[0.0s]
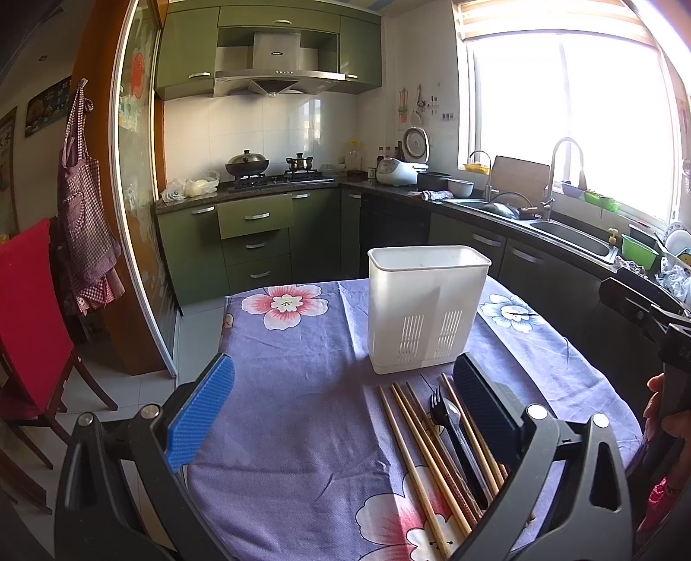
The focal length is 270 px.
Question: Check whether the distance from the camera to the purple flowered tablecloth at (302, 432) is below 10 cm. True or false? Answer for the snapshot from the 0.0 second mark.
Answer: false

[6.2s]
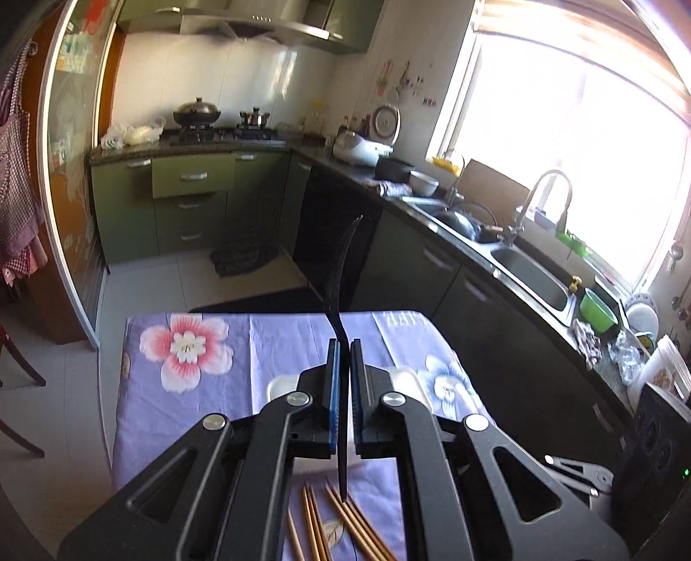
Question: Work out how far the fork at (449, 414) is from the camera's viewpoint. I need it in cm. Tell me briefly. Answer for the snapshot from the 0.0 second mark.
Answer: Approximately 26.1 cm.

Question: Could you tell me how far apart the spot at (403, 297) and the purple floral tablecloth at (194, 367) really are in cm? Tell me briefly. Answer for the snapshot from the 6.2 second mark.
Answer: Around 83.3 cm, point to point.

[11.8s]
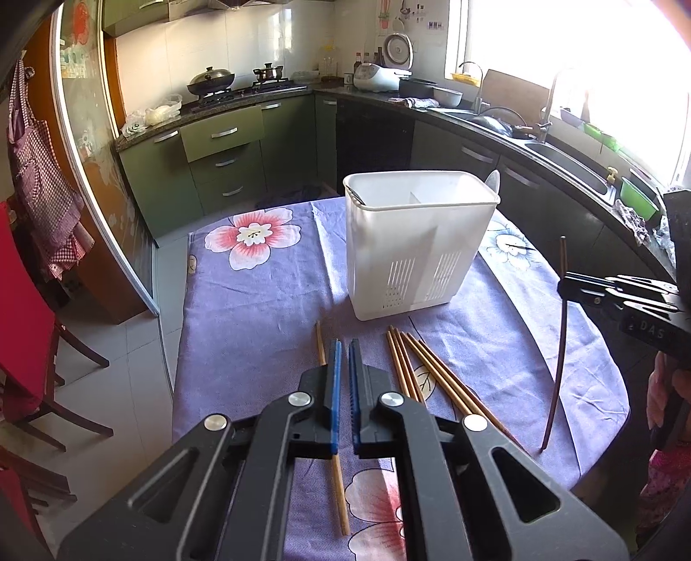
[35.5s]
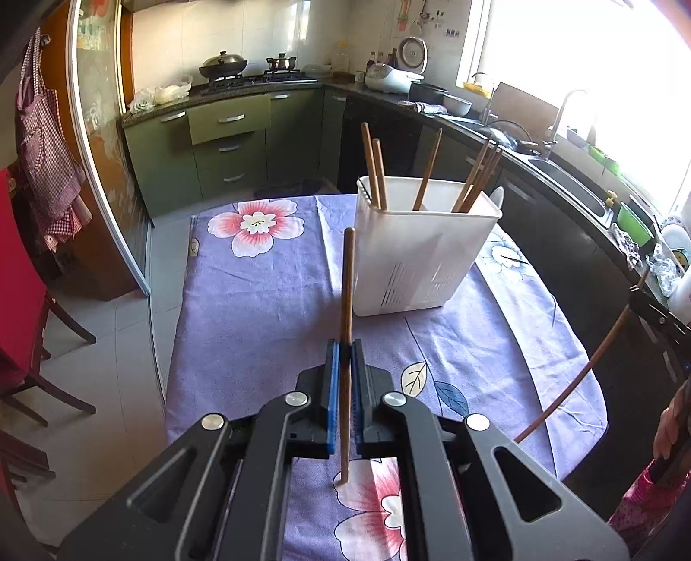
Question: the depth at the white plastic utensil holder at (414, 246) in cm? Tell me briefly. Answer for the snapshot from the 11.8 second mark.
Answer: About 23.0 cm.

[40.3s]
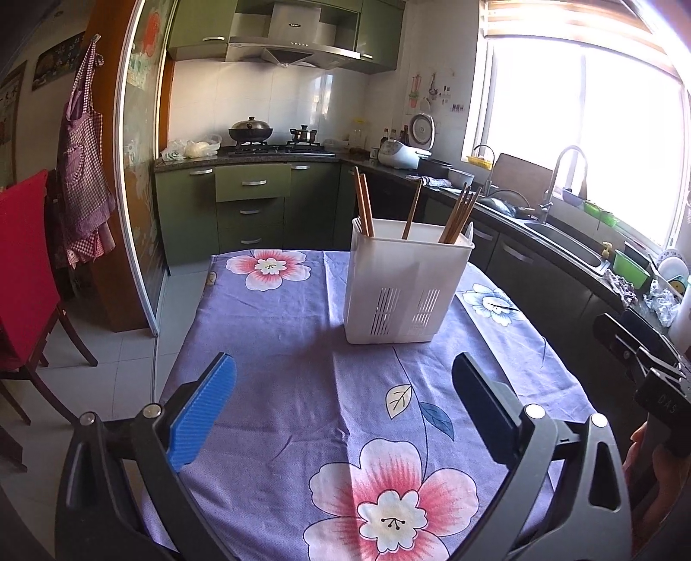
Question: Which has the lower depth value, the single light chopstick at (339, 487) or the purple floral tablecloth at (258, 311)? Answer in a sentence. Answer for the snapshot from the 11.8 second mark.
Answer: The single light chopstick is nearer the lens.

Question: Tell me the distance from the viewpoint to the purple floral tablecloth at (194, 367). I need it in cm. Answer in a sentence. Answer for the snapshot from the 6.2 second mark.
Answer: I'd say 34.3 cm.

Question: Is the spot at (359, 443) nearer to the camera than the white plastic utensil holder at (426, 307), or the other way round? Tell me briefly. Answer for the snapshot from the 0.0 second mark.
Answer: Looks like the spot at (359, 443).

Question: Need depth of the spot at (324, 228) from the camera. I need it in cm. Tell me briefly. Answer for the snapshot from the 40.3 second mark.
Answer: Depth: 200.7 cm.

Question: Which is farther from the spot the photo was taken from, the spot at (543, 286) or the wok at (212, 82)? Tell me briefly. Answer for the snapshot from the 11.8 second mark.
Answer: Probably the wok at (212, 82).

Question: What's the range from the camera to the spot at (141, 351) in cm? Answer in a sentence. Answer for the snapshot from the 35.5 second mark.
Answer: I'd estimate 92.7 cm.

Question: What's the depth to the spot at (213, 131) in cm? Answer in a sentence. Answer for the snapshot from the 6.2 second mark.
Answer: The spot at (213, 131) sits about 138.4 cm away.

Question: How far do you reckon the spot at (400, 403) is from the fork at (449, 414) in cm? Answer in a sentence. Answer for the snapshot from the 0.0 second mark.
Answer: I get 6.3 cm.

